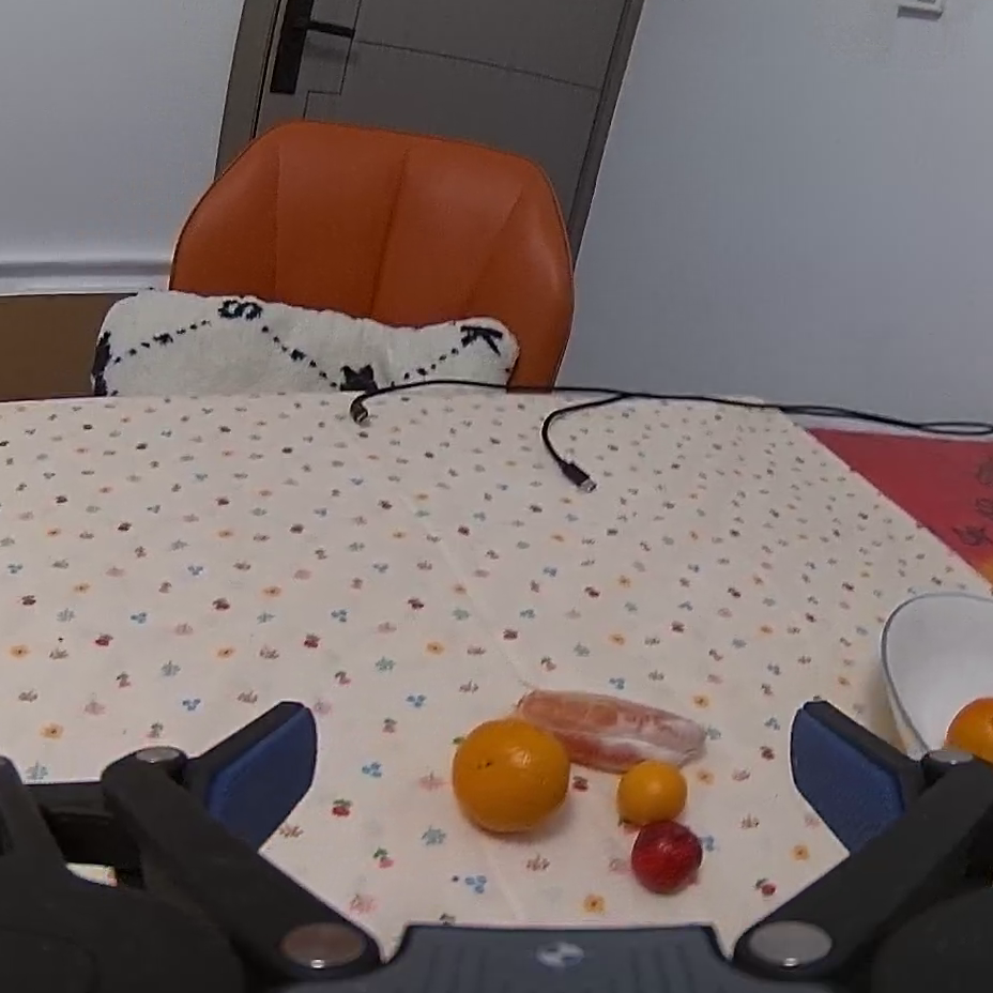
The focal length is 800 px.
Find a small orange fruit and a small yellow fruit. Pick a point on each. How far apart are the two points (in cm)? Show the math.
Small orange fruit: pixel (508, 767), depth: about 24.6 cm
Small yellow fruit: pixel (651, 791), depth: about 26.4 cm
Difference across the image: about 5.0 cm
Depth difference = 26.4 - 24.6 = 1.8 cm
Distance = sqrt(difference across the image^2 + depth difference^2) = sqrt(5.0^2 + 1.8^2) = 5.3 cm
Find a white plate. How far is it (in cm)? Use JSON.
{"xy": [948, 646], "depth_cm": 38.8}
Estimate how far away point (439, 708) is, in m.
0.304
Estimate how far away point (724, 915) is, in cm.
24.5
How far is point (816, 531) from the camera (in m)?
0.523
